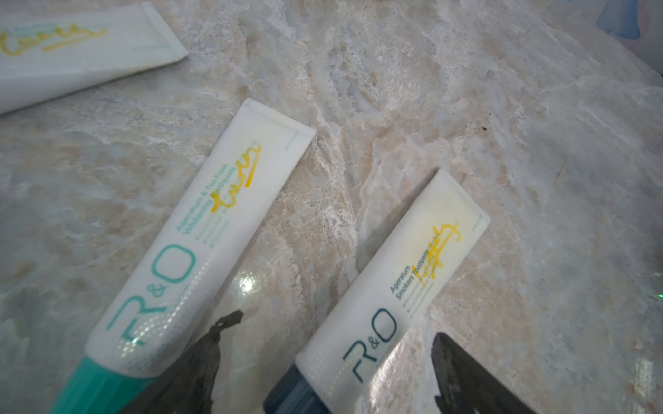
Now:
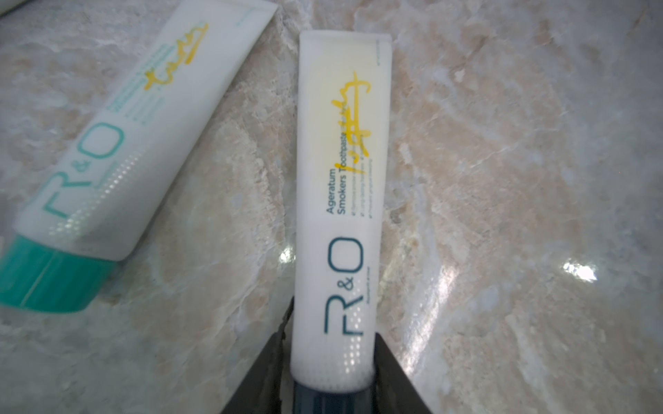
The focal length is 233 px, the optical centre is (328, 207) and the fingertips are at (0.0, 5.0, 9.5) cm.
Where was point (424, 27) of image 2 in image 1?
[424, 161]
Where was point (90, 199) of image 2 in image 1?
[164, 324]
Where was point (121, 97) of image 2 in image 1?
[190, 218]
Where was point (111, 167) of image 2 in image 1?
[183, 291]
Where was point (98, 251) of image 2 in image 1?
[157, 370]
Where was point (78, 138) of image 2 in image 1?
[151, 257]
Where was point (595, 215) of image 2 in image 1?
[540, 322]
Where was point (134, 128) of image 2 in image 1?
[204, 251]
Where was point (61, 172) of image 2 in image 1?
[137, 296]
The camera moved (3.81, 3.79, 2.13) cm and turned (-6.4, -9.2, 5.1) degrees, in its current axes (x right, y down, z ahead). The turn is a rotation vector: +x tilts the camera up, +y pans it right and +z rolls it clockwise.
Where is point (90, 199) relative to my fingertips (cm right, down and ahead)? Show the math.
Match in image 1: (164, 324)
Lens distortion: small
Corrected for the turn = (164, 324) rotated by (6.4, 9.2, -5.1) degrees = (229, 295)
Shift in x = 229 - 90 = 139 px
Pixels from centre = 229 - 328 = -99 px
Depth = (focal length * move right - pixels from centre * move ahead) / shift = (233 * 3.81 - (-99) * 2.13) / 139 = (887.73 - (-210.87)) / 139 = 1098.6 / 139 = 7.9 cm
Right of the camera = (x - centre x) * depth / focal length = (90 - 328) * 7.9 / 233 = -8.1 cm
Down from the camera = (y - centre y) * depth / focal length = (199 - 207) * 7.9 / 233 = -0.3 cm
From the fingertips = (right, down, depth) - fingertips = (-8.1, -0.3, 7.9) - (0.0, 5.0, 9.5) = (-8.1, -5.3, -1.6) cm
Would the fingertips close on that exact spot? no
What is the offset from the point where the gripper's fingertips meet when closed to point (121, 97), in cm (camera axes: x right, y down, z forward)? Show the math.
Match in image 1: (190, 218)
Lens distortion: small
Corrected for the turn = (190, 218) rotated by (6.4, 9.2, -5.1) degrees = (237, 202)
Shift in x = 237 - 121 = 116 px
Pixels from centre = 237 - 328 = -91 px
Depth = (focal length * move right - pixels from centre * move ahead) / shift = (233 * 3.81 - (-91) * 2.13) / 116 = (887.73 - (-193.83)) / 116 = 1081.56 / 116 = 9.3 cm
Right of the camera: about -8.3 cm
Down from the camera: about -4.1 cm
From the fingertips = (right, down, depth) - fingertips = (-8.3, -4.1, 9.3) - (0.0, 5.0, 9.5) = (-8.3, -9.1, -0.2) cm
Would the fingertips close on that exact spot? no
